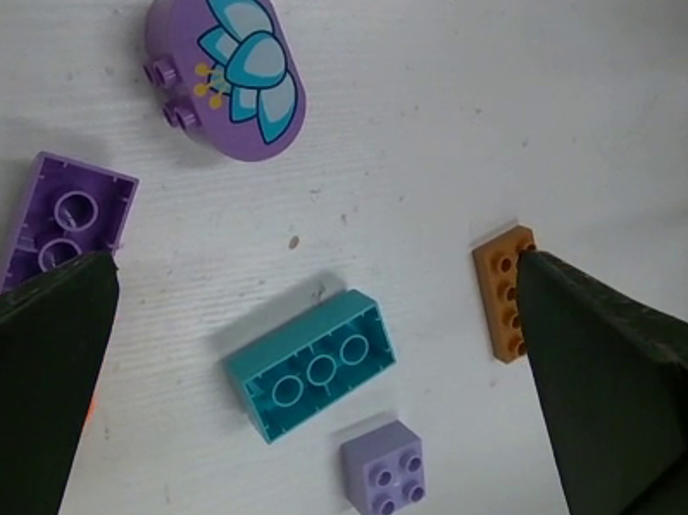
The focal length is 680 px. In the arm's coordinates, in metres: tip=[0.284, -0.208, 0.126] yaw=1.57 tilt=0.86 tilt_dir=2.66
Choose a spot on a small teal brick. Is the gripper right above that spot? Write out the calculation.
Small teal brick: pixel (335, 347)
Spot straight below the gripper: (173, 196)
Offset right in the image ≈ 0.059 m
Offset up in the image ≈ -0.064 m
Image right, in the arm's axes = (cos(yaw), sin(yaw)) = (cos(1.57), sin(1.57)) = (0.001, 1.000)
Image up, in the arm's axes = (-sin(yaw), cos(yaw)) = (-1.000, 0.001)
Move = offset right * image right + offset up * image up = 0.059 * (0.001, 1.000) + (-0.064) * (-1.000, 0.001) = (0.064, 0.059) m
New position = tip + move = (0.284, -0.208) + (0.064, 0.059) = (0.348, -0.149) m
Distance to move = sqrt(0.064^2 + 0.059^2) = 0.087 m
Lined up (within 0.02 m)? 0.087 >= 0.02, so no
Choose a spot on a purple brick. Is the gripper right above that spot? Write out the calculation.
Purple brick: pixel (385, 465)
Spot straight below the gripper: (173, 196)
Offset right in the image ≈ 0.085 m
Offset up in the image ≈ -0.126 m
Image right, in the arm's axes = (cos(yaw), sin(yaw)) = (cos(1.57), sin(1.57)) = (0.001, 1.000)
Image up, in the arm's axes = (-sin(yaw), cos(yaw)) = (-1.000, 0.001)
Move = offset right * image right + offset up * image up = 0.085 * (0.001, 1.000) + (-0.126) * (-1.000, 0.001) = (0.126, 0.085) m
New position = tip + move = (0.284, -0.208) + (0.126, 0.085) = (0.410, -0.123) m
Distance to move = sqrt(0.126^2 + 0.085^2) = 0.152 m
Lined up (within 0.02 m)? 0.152 >= 0.02, so no
